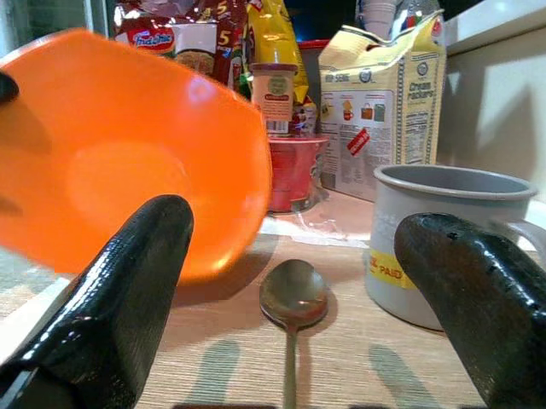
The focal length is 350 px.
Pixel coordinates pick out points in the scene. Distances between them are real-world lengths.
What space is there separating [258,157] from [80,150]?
0.122 metres

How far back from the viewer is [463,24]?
43.9cm

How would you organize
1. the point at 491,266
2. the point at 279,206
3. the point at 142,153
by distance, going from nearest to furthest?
the point at 491,266 → the point at 142,153 → the point at 279,206

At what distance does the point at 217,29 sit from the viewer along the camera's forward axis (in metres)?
0.472

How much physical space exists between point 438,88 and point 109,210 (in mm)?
383

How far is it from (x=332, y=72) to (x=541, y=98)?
0.232 metres

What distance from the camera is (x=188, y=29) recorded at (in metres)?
0.472

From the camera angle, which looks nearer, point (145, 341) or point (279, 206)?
point (145, 341)

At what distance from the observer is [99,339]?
5.5cm

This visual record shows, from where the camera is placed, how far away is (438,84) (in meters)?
0.407

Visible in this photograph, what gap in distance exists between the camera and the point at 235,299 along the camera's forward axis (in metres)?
0.219

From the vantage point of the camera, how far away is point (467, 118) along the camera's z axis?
19.06 inches

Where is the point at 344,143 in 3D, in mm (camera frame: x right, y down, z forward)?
(98, -75, 465)

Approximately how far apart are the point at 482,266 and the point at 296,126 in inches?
17.46

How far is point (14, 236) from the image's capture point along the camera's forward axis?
169mm

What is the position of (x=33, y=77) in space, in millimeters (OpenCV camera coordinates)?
(-150, -77, 218)

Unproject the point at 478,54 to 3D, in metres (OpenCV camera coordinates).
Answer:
(0.284, -0.198, 0.469)

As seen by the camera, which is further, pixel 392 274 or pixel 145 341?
pixel 392 274

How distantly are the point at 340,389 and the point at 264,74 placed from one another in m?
0.333

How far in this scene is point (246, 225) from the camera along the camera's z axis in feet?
0.739

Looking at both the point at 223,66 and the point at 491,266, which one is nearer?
the point at 491,266

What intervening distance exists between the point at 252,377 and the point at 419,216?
109 millimetres

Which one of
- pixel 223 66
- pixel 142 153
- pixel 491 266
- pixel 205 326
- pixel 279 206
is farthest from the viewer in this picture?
pixel 223 66
